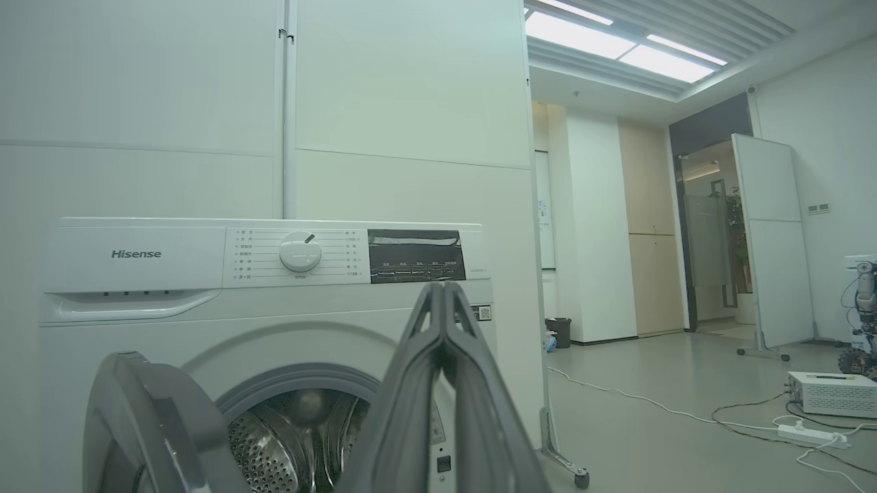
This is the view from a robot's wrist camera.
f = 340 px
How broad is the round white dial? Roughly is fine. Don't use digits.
five centimetres
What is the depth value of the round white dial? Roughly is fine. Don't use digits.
forty-two centimetres
